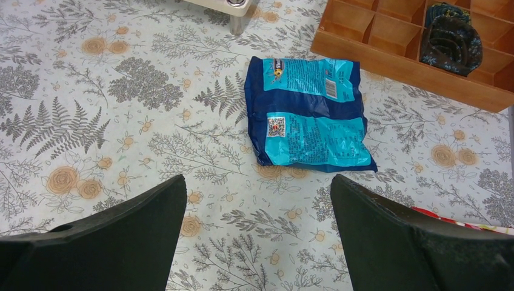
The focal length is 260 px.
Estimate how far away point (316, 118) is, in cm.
38.8
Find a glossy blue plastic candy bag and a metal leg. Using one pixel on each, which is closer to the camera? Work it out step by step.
Glossy blue plastic candy bag: at (307, 121), depth ≈ 38.1 cm
Metal leg: at (236, 20), depth ≈ 45.0 cm
Depths: 38.1 < 45.0
Closer to the camera: glossy blue plastic candy bag
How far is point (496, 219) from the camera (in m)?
0.382
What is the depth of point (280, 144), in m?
0.357
